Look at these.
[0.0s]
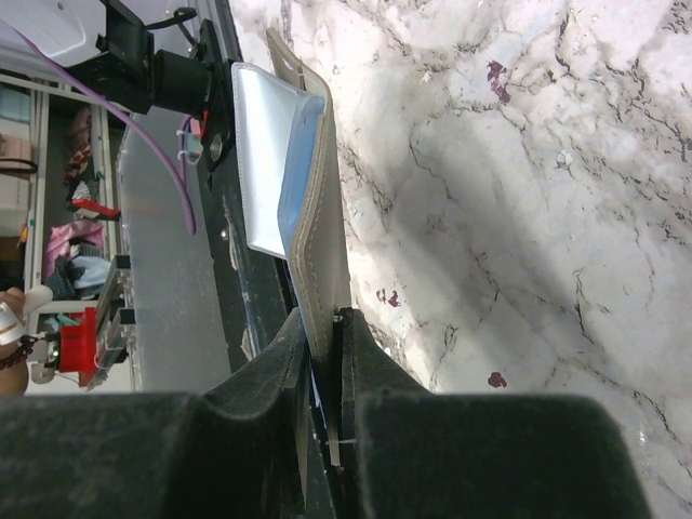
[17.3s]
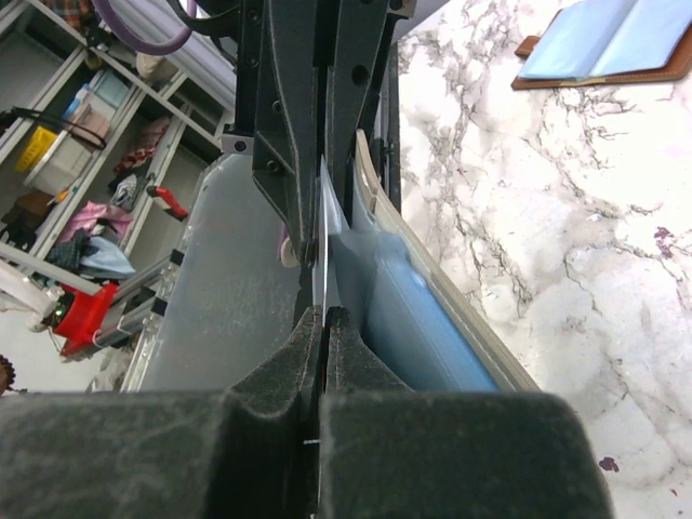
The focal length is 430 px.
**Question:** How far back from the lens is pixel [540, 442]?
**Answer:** About 3.1 cm

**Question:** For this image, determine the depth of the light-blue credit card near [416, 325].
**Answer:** About 11.0 cm

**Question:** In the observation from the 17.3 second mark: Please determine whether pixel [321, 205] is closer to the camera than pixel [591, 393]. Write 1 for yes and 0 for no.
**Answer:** 1

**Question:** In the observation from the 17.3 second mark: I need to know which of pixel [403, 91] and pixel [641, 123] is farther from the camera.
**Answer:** Pixel [403, 91]

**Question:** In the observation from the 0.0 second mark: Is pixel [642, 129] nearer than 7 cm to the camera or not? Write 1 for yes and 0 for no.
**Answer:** 0

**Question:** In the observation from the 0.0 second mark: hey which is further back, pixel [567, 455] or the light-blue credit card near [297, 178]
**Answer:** The light-blue credit card near [297, 178]

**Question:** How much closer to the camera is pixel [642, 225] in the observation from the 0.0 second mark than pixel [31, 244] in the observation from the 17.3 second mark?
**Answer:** 170.0 cm

